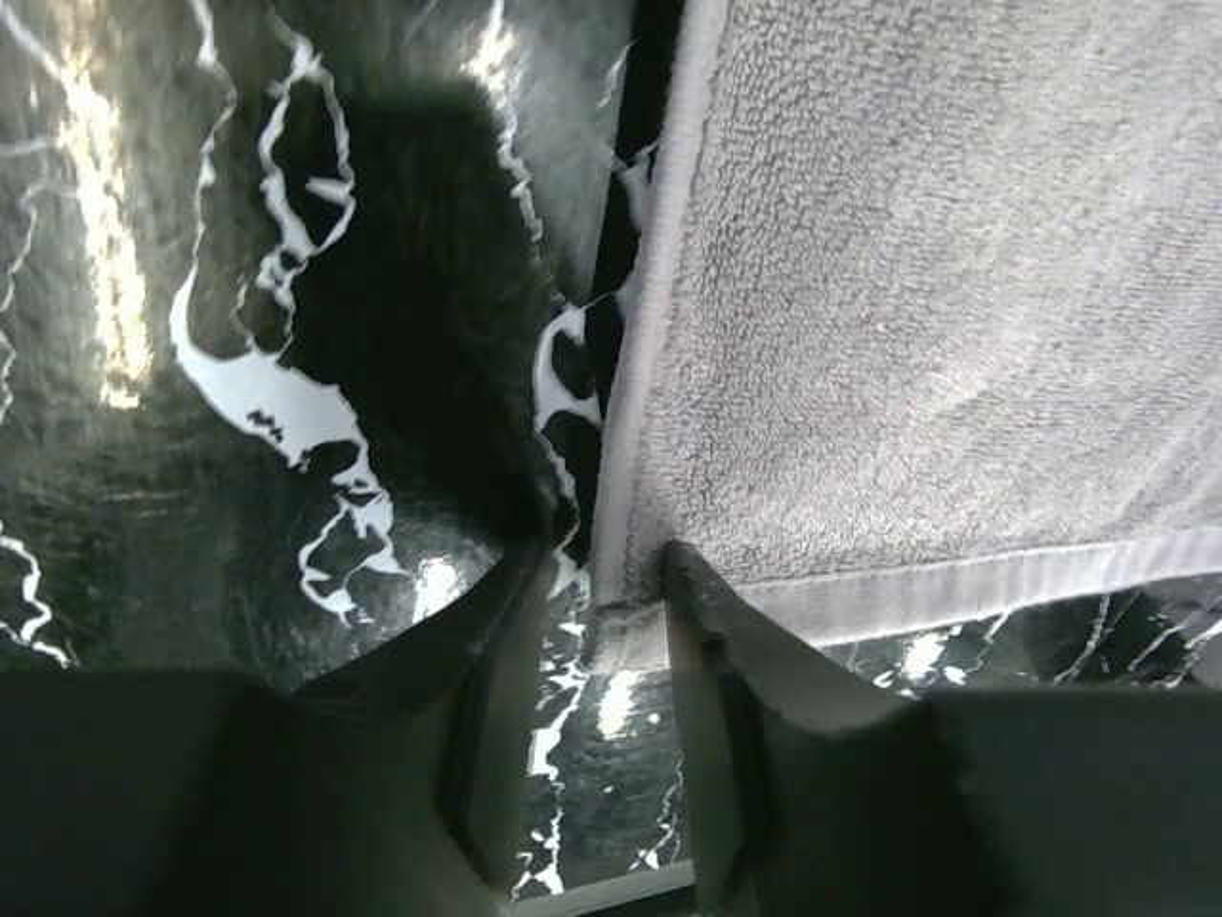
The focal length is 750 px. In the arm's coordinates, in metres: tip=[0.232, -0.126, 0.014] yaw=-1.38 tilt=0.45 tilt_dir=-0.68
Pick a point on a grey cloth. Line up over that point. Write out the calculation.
Grey cloth: at (919, 396)
Where the gripper would land: (603, 560)
Offset right in the picture ≈ 0.069 m
Offset up in the picture ≈ 0.026 m
Picture right, in the arm's axes = (cos(yaw), sin(yaw)) = (cos(-1.38), sin(-1.38)) = (0.190, -0.982)
Picture up, in the arm's axes = (-sin(yaw), cos(yaw)) = (0.982, 0.190)
Move = offset right · picture right + offset up · picture up = 0.069 · (0.190, -0.982) + 0.026 · (0.982, 0.190) = (0.039, -0.063) m
New position = tip + move = (0.232, -0.126) + (0.039, -0.063) = (0.271, -0.189) m
Distance to move = √(0.039² + (-0.063)²) = 0.074 m
Lined up before the move (within 0.02 m)? 0.074 ≥ 0.02, so no
